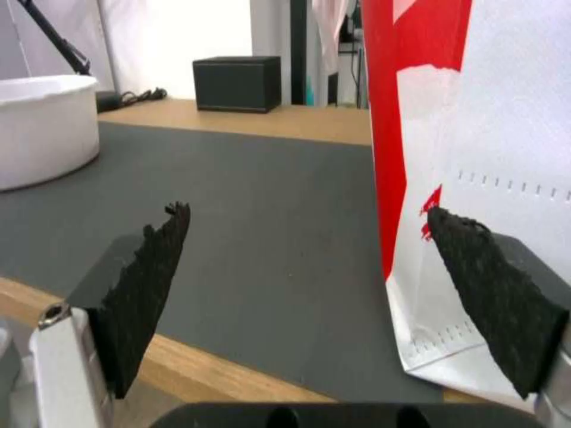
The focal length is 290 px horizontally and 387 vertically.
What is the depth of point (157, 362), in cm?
20.3
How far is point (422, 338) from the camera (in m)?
0.19
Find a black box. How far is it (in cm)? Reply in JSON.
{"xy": [231, 84], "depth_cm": 73.2}
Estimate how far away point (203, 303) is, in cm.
24.4
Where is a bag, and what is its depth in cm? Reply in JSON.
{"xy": [470, 75], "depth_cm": 13.6}
